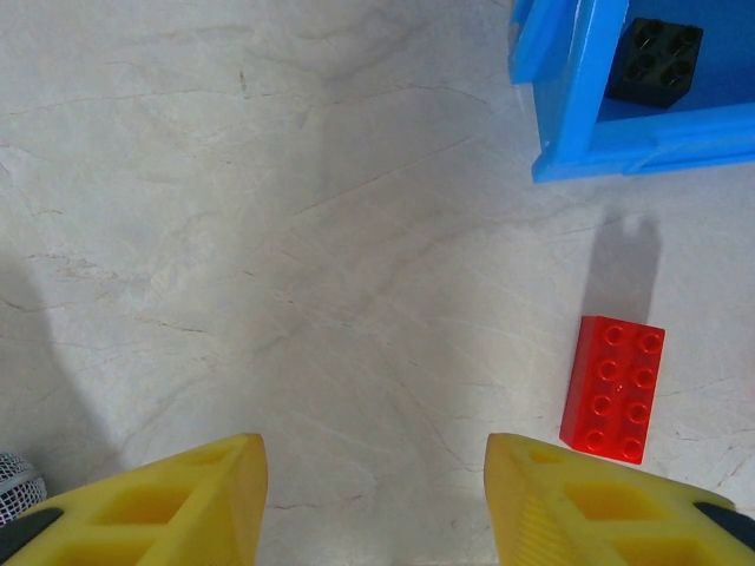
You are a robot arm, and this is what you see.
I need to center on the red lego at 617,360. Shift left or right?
right
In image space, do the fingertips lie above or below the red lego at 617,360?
below
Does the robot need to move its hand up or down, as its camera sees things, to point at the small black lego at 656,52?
up
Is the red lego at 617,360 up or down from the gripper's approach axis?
down
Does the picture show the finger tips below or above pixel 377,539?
above
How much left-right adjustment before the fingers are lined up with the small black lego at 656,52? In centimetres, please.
right: 13.5 cm
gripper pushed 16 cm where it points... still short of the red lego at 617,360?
no
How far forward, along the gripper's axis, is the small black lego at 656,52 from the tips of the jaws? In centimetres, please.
17.6 cm
